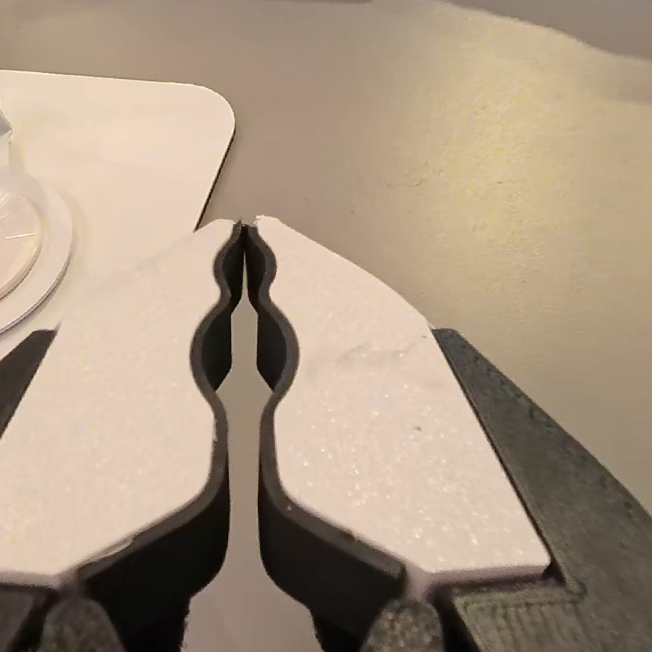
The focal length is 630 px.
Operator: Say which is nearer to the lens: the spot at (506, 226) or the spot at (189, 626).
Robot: The spot at (189, 626).
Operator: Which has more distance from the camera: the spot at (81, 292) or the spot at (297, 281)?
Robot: The spot at (81, 292).
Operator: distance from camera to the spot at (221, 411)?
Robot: 83mm.
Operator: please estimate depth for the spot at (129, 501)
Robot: 69mm.
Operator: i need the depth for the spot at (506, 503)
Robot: 75mm.
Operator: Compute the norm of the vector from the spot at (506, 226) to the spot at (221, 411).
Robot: 181mm.
